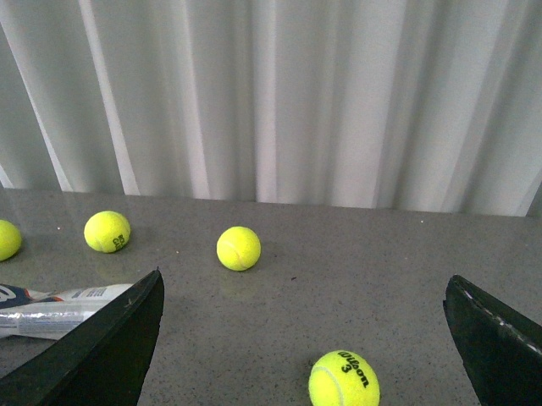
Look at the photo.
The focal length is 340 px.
Q1. Tell me the distance from the viewpoint to the spot at pixel (41, 35). No need to be exact.
A1. I'd say 59 cm.

Q2. What's the distance to the spot at pixel (218, 53) from the camera position? No need to be exact.
A2. Looks like 59 cm.

Q3. How far into the scene is the spot at pixel (13, 240), counting from the camera? No need to be exact.
A3. The spot at pixel (13, 240) sits about 54 cm away.

Q4. Work out how far the spot at pixel (354, 128) is from the camera's viewpoint. No need to be exact.
A4. About 63 cm from the camera.

Q5. Give me the range from the camera to the spot at pixel (154, 132). No need to be exact.
A5. About 69 cm from the camera.

Q6. Distance, the spot at pixel (154, 132) to the spot at pixel (400, 365)? No need to be exact.
A6. Straight line: 60 cm.

Q7. Tell me: the spot at pixel (404, 81) or the spot at pixel (400, 365), which is nearer the camera?
A7. The closer one is the spot at pixel (400, 365).

